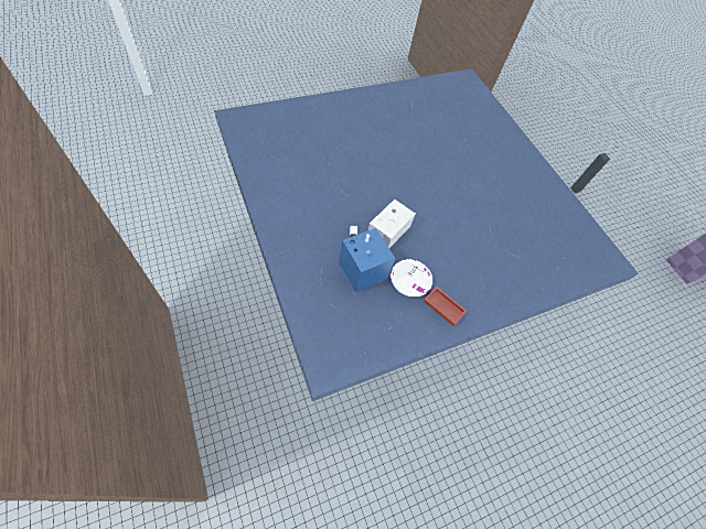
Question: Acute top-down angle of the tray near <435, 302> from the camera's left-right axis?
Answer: 42°

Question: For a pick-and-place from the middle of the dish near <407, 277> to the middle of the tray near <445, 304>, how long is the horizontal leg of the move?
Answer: 8.1 centimetres

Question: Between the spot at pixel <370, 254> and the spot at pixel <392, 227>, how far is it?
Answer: 10.3 centimetres

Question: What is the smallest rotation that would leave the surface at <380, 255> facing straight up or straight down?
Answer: 0°

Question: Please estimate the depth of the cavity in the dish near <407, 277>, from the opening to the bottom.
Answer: 1.1 centimetres

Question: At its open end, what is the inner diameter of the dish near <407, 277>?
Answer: 7.7 centimetres

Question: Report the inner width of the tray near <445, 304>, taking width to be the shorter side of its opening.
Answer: 3.2 centimetres

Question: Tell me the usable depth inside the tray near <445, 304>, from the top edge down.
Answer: 0.8 centimetres

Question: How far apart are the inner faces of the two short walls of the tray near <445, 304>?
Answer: 6.5 centimetres

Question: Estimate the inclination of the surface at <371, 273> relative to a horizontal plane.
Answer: 89°

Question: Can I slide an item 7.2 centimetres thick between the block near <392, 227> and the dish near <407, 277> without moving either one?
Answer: No

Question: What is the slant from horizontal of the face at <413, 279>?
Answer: 0°

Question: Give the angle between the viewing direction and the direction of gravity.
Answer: 31°

